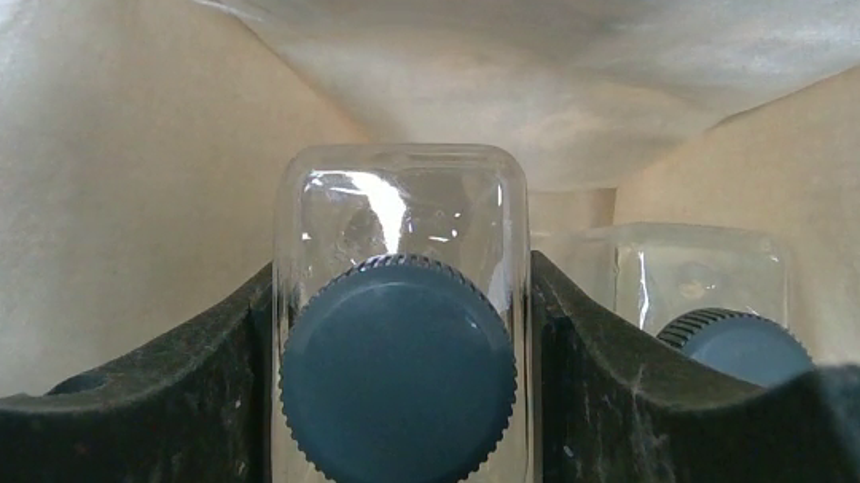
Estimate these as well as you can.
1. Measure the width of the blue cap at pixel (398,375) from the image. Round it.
3 cm.
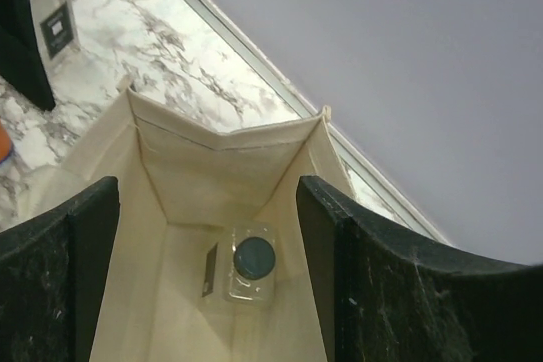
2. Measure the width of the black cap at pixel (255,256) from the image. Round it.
4 cm.
